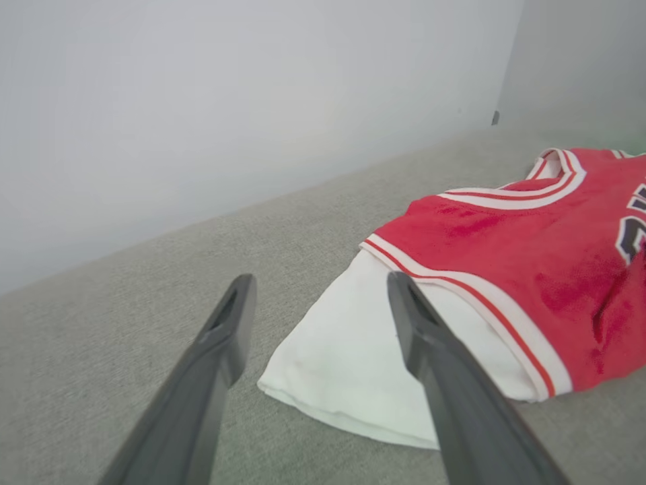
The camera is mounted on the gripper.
**Question:** which one closer to camera, the pale wall at (x=95, y=135) or the surface at (x=422, y=423)? Tell me briefly.
**Answer:** Looks like the surface at (x=422, y=423).

**Question:** which one closer to camera, the garment at (x=533, y=256) or the surface at (x=565, y=377)? Tell me briefly.
**Answer:** Looks like the surface at (x=565, y=377).

**Question:** which one closer to camera, the surface at (x=261, y=91) or the surface at (x=168, y=274)? Tell me briefly.
**Answer:** Looks like the surface at (x=168, y=274).

**Question:** which one closer to camera, the surface at (x=38, y=174) or the surface at (x=82, y=241)? Tell me briefly.
**Answer:** Looks like the surface at (x=38, y=174).

**Question:** Camera-to-surface at (x=325, y=78) range? Roughly is fine. Answer in a sentence.
**Answer:** The camera is 459 millimeters from the surface at (x=325, y=78).

